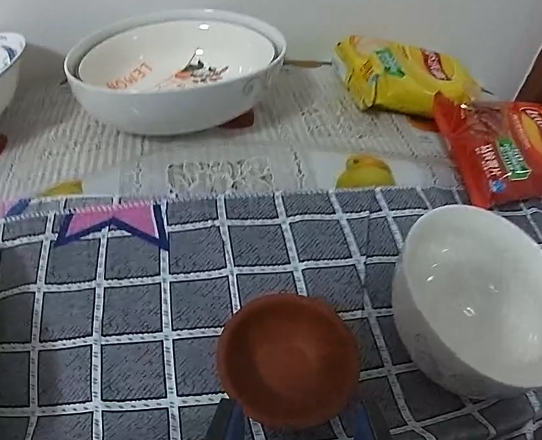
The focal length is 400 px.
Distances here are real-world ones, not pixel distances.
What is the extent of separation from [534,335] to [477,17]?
0.456 metres

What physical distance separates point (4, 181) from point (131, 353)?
20.8 cm

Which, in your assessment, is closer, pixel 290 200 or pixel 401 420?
pixel 401 420

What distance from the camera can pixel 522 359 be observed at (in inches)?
7.83

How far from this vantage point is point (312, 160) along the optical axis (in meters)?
0.324

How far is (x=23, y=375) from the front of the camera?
7.45 inches

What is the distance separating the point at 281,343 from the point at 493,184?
229mm

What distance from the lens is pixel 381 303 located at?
249mm

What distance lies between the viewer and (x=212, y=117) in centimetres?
30.9

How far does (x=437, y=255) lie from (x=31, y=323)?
0.841 feet

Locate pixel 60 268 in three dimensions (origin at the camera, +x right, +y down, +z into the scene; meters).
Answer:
(-0.139, 0.025, 0.238)

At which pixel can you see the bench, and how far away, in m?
[149, 353], 0.208 m

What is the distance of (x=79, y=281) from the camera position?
235 millimetres

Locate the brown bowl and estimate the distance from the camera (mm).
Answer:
(289, 359), 206 mm

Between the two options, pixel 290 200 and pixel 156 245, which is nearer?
pixel 156 245

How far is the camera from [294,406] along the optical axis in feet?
0.597

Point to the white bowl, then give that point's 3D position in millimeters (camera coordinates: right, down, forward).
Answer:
(484, 301), at (140, 48, 233)

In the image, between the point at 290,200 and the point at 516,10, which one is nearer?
the point at 290,200

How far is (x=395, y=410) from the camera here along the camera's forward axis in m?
0.199

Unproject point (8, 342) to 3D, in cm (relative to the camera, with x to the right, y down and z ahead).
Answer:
(-16.3, 6.5, 19.9)
